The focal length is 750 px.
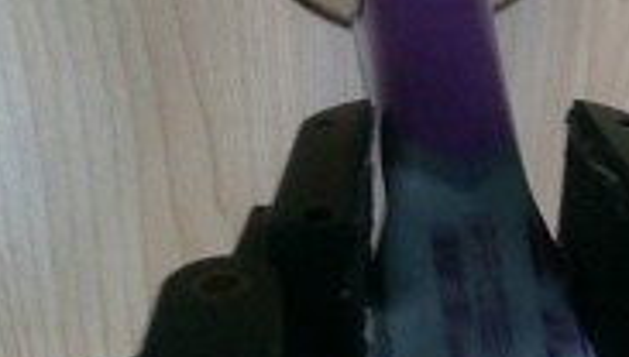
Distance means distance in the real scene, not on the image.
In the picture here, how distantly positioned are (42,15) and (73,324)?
0.378 ft

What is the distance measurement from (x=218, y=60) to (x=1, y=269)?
0.335 ft

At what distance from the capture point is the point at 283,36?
246 millimetres

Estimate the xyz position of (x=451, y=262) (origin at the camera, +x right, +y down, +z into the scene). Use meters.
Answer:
(0.016, 0.009, 0.084)

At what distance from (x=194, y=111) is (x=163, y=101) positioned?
0.035 feet

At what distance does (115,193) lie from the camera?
0.260m

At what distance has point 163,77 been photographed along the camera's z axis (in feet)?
0.799

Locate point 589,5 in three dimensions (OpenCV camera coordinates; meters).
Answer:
(0.103, -0.065, 0.269)

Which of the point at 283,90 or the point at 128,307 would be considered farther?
the point at 128,307

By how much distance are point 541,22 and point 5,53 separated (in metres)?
0.180

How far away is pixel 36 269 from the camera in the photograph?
0.267 meters

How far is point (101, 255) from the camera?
10.67 inches

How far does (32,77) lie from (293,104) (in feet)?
0.269

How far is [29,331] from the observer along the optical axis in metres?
0.279

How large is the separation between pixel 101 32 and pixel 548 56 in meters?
0.159

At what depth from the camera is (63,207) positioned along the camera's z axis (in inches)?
10.17

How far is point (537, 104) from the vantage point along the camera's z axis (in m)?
0.285

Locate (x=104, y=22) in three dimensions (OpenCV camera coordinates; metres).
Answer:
(-0.063, -0.048, 0.231)

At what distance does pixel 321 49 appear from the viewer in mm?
252
